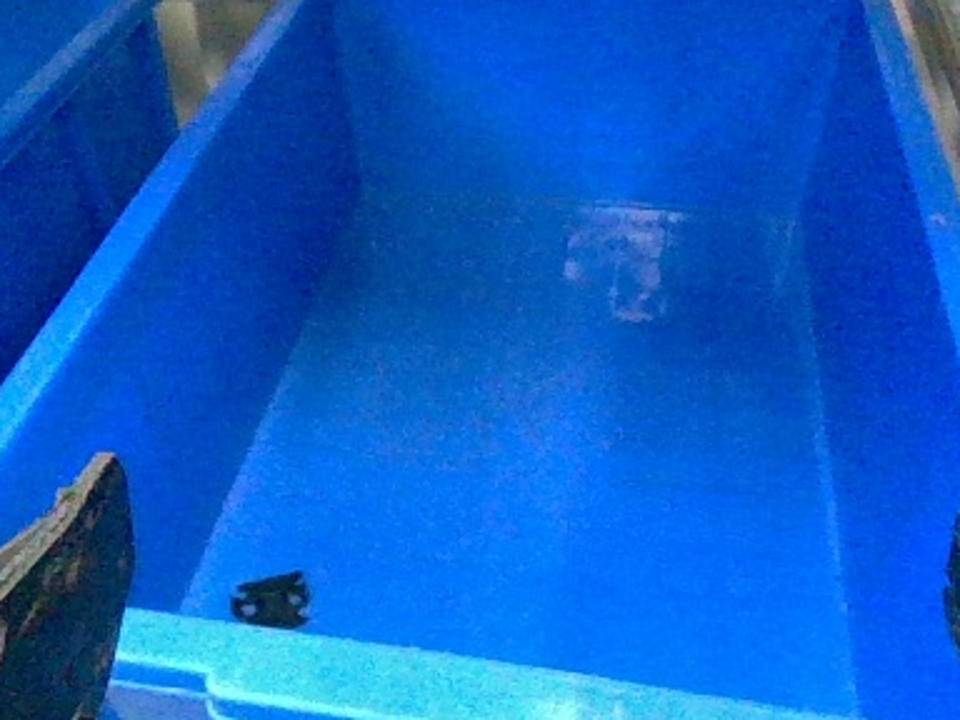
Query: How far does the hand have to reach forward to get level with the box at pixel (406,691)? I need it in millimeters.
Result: ~100 millimeters
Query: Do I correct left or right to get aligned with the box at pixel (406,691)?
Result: left
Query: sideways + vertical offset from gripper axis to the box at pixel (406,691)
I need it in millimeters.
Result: left: 21 millimeters, down: 152 millimeters
